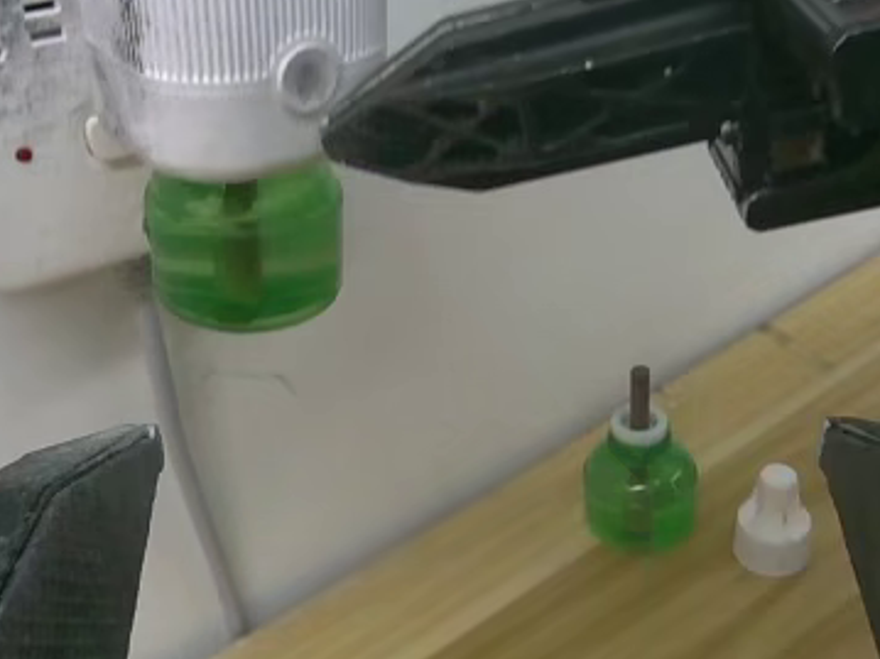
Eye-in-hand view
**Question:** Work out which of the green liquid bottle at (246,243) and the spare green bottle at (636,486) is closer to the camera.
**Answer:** green liquid bottle

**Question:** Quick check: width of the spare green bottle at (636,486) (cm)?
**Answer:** 4.0

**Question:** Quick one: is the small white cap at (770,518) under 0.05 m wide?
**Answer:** Yes

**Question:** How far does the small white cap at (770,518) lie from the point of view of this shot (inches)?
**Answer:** 14.1

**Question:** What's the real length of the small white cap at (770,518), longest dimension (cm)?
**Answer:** 4.2

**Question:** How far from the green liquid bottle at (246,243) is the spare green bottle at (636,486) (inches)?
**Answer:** 8.7

